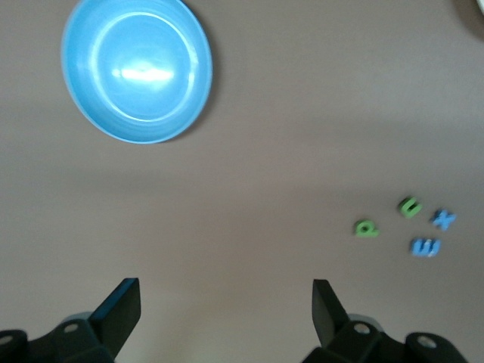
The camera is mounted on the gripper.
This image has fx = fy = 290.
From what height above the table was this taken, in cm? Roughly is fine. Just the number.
42
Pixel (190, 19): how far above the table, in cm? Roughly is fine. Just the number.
2
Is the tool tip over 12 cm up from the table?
Yes.
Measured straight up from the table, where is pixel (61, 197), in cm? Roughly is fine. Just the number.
0
